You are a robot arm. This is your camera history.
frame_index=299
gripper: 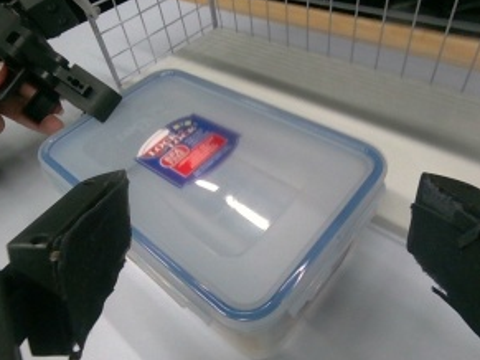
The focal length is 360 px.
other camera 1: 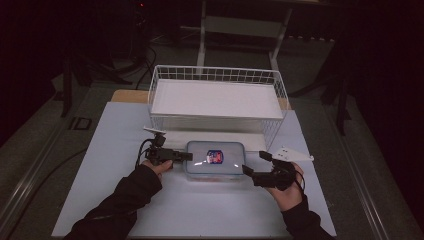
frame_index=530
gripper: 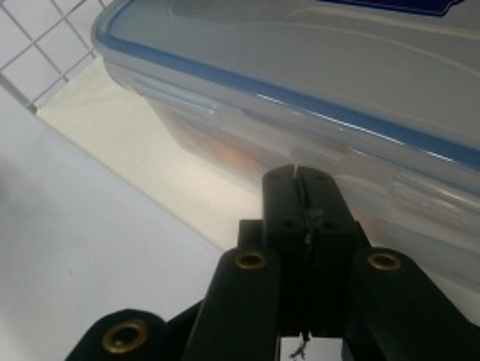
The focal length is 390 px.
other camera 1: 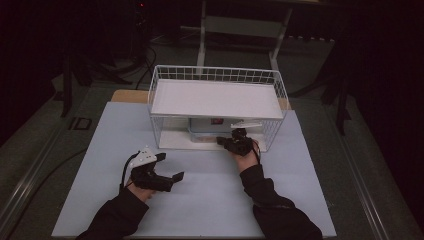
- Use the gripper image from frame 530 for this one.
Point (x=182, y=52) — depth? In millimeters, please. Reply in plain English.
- Roughly 112 millimeters.
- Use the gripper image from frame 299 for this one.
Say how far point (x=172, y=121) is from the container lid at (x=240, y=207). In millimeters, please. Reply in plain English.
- Around 88 millimeters.
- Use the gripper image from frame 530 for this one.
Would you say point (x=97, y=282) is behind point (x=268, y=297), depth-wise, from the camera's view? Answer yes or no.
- Yes
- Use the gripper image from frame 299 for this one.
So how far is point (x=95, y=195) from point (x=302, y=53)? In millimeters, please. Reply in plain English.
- Roughly 346 millimeters in a straight line.
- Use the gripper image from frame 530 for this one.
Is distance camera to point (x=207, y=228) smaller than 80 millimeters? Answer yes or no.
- No
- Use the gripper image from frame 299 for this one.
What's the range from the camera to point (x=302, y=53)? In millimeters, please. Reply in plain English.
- It's roughly 381 millimeters from the lens.
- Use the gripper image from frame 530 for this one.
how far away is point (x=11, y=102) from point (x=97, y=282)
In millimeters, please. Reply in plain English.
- Roughly 182 millimeters in a straight line.
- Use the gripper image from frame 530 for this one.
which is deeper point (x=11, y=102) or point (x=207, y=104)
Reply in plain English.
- The more distant is point (x=11, y=102).
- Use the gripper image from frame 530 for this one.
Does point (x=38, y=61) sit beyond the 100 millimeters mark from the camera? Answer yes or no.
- Yes
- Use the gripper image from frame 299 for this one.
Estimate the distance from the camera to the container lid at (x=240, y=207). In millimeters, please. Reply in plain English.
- The camera is 179 millimeters from the container lid at (x=240, y=207).
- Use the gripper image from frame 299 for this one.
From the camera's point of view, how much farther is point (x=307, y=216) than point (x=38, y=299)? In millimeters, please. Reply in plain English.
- Point (x=307, y=216) is 106 millimeters farther back.
